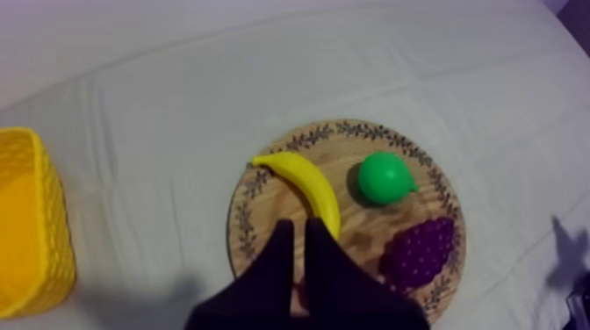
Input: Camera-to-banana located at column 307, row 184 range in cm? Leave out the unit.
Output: 41.8
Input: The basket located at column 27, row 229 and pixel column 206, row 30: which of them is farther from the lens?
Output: pixel column 206, row 30
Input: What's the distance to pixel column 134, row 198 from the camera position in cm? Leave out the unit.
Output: 42.2
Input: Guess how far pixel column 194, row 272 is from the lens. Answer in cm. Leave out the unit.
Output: 39.4
